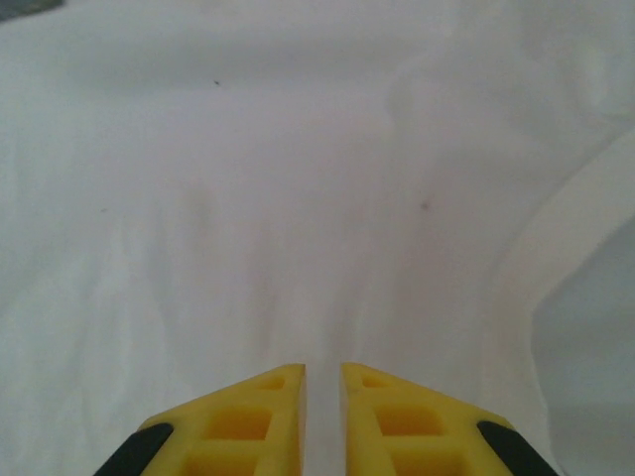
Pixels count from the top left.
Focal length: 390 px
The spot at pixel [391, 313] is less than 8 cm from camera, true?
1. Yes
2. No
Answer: 2.
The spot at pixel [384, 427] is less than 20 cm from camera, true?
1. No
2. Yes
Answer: 2.
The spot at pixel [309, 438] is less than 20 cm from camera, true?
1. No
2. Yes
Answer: 2.
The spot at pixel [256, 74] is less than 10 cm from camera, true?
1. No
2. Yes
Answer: 1.
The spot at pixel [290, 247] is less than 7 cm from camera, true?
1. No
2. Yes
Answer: 1.
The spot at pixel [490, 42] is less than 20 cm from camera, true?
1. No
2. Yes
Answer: 2.
